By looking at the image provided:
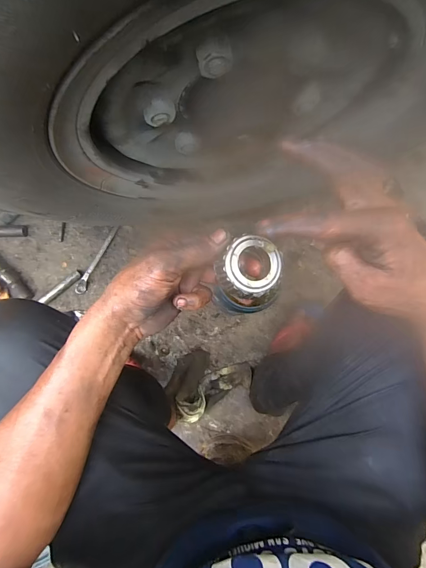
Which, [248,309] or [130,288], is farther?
[248,309]

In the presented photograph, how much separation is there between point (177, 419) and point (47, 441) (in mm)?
481

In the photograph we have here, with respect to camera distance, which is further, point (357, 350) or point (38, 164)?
point (357, 350)

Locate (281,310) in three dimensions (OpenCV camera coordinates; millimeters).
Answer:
(160, 60, 766)

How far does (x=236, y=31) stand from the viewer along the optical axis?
0.888 feet

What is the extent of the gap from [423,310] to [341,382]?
0.165 m

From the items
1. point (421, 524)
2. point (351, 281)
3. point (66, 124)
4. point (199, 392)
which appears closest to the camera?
point (351, 281)

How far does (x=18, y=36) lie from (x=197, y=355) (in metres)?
0.628

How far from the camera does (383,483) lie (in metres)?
0.350

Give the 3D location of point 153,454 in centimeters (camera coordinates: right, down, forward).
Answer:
(-6.8, 19.3, 36.4)

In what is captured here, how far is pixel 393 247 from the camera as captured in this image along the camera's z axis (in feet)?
0.755

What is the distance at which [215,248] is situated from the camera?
0.862 feet

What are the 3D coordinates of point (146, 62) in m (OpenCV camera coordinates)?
(-0.057, -0.190, 0.261)

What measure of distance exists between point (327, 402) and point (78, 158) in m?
0.413

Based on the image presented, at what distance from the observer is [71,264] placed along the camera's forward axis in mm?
726

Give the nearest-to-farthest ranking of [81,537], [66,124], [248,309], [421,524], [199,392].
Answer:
1. [66,124]
2. [81,537]
3. [421,524]
4. [248,309]
5. [199,392]

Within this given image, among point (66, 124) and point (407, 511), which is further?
point (407, 511)

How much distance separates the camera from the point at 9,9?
14.0cm

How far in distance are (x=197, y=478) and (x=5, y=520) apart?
0.211m

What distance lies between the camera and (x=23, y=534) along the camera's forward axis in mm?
244

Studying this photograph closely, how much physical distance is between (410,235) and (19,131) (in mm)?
314

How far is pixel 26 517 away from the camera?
0.244 m

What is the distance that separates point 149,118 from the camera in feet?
1.147
